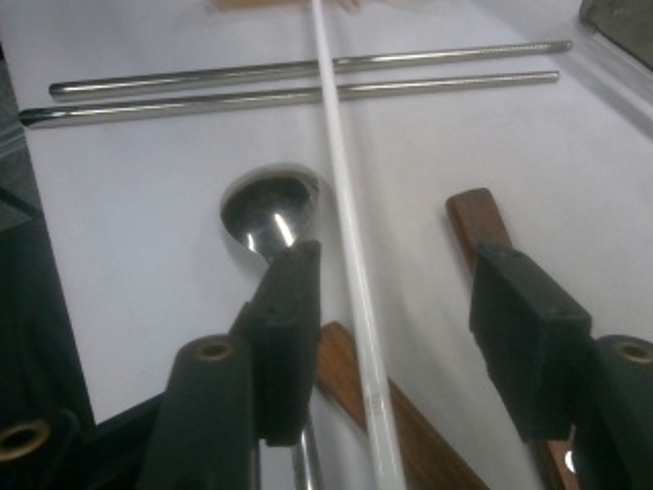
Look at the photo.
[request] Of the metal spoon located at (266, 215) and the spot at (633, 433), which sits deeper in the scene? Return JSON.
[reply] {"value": "metal spoon located at (266, 215)"}
